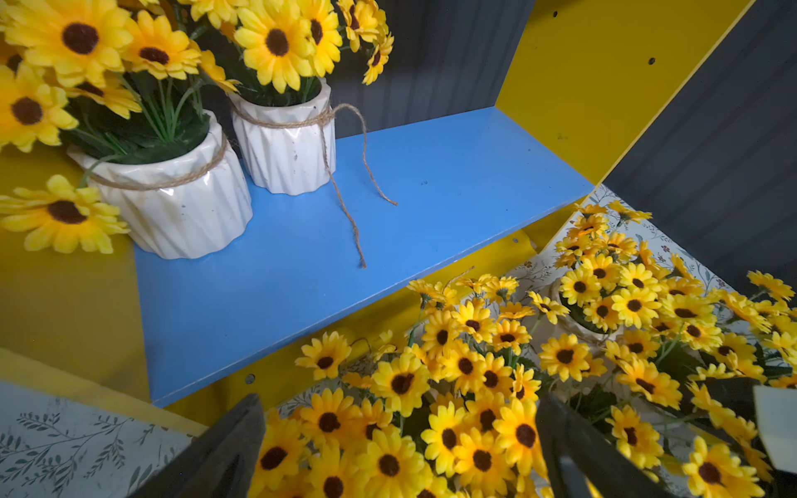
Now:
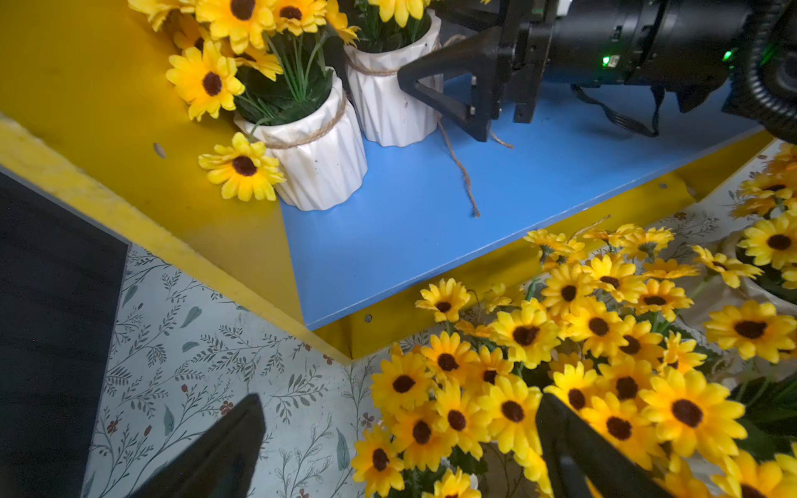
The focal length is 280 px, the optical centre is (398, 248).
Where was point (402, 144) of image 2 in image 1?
[293, 192]
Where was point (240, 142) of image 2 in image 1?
[60, 186]
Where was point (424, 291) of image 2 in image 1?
[305, 347]
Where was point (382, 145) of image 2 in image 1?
[272, 192]
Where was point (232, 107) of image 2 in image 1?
[55, 142]
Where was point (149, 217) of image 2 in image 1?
out of view
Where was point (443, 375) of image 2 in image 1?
[321, 439]
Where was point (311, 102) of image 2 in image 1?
[181, 143]
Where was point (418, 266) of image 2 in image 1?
[303, 318]
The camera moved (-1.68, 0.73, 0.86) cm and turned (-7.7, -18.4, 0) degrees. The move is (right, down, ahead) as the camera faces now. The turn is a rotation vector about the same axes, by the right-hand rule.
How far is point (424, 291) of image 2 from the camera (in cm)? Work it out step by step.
In image 1: (305, 347)
Lens distortion: small
Without the rotation = (305, 347) rotated by (7.7, 18.4, 0) degrees = (400, 302)
Parallax in x = 400 - 424 = -24 px
Pixels from centre = 400 - 398 = 2 px
Depth = (focal length * move right - pixels from centre * move ahead) / parallax = (280 * (-1.68) - 2 * 0.86) / (-24) = (-470.4 - 1.72) / (-24) = -472.12 / (-24) = 19.7 cm
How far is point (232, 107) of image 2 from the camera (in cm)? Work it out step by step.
In image 1: (55, 142)
Lens distortion: small, but non-square pixels can throw off triangulation
Depth: about 14.3 cm
